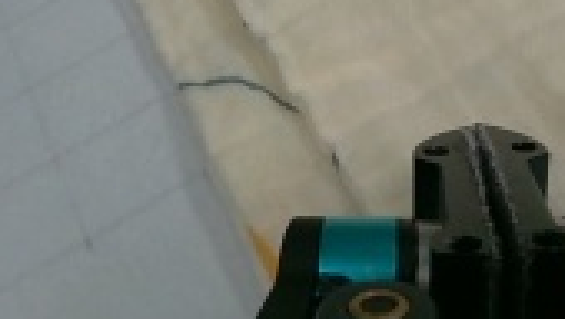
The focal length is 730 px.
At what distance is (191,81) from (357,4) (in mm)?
36

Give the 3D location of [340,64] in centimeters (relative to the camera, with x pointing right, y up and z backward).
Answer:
(1.1, 1.8, -13.8)

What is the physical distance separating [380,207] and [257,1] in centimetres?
5.9

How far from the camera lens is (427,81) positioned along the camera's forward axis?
0.428 ft

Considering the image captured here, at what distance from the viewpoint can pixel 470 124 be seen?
0.124 meters

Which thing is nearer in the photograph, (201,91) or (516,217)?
(516,217)

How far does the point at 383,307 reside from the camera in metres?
0.070

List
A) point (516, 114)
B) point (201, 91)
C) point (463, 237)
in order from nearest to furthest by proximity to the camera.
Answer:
point (463, 237) < point (516, 114) < point (201, 91)

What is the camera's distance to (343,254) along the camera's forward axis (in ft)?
0.274

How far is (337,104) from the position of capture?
0.133 meters

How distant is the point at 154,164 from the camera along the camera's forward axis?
13.9cm

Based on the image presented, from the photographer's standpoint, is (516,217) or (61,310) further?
(61,310)

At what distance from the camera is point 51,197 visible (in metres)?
0.142

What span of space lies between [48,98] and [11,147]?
1.2 centimetres

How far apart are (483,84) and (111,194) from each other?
0.232 feet

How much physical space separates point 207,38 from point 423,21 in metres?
0.044

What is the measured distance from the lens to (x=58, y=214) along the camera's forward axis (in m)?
0.139

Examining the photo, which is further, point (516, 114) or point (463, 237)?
point (516, 114)

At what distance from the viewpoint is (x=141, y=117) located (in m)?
0.145

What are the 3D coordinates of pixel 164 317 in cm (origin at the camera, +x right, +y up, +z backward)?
(-1.9, -2.6, -12.4)

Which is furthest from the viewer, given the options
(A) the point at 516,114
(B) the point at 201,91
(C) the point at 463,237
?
(B) the point at 201,91

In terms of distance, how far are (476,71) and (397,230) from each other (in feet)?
0.182

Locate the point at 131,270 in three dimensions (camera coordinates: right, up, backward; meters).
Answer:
(-0.025, -0.019, -0.129)
